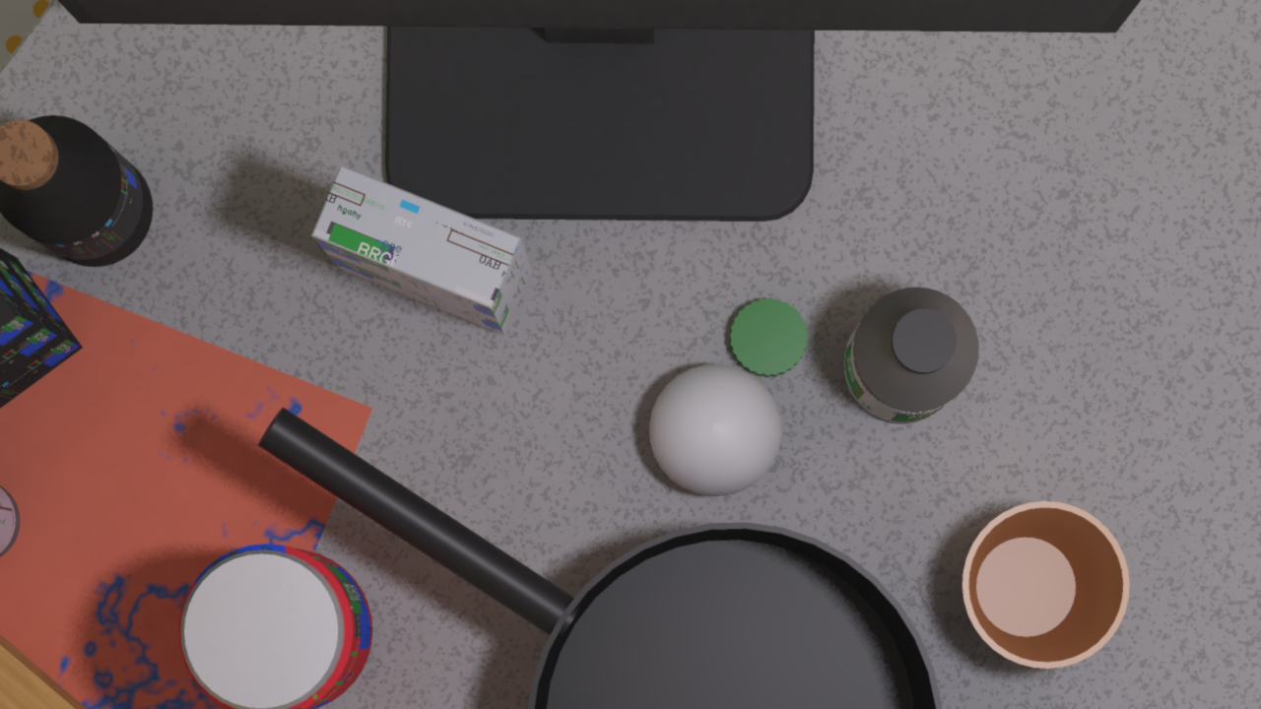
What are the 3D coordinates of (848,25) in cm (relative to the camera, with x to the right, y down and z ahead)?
(10.5, -15.8, 180.6)

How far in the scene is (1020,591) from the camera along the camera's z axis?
6.298 ft

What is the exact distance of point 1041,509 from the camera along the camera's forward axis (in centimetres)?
183.1

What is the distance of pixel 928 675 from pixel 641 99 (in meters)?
0.340

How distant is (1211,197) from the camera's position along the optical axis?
1.938 meters

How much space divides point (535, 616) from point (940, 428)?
253 mm

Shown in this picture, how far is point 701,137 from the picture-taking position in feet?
6.337

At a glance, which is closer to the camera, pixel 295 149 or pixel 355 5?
pixel 355 5

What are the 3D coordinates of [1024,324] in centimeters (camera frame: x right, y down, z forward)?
(20.2, -1.5, 193.4)

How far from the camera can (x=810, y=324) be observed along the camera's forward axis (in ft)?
6.346

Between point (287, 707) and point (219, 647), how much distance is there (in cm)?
4.3

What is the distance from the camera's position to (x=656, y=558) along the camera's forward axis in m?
1.922

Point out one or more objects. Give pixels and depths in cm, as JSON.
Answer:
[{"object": "bottle", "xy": [72, 190], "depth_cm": 176.9}, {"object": "jar", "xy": [275, 629], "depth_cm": 177.1}]

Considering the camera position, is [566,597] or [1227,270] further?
[1227,270]

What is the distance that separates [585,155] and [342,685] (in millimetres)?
302

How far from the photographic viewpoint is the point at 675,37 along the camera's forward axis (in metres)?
1.935

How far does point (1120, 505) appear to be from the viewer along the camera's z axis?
75.85 inches
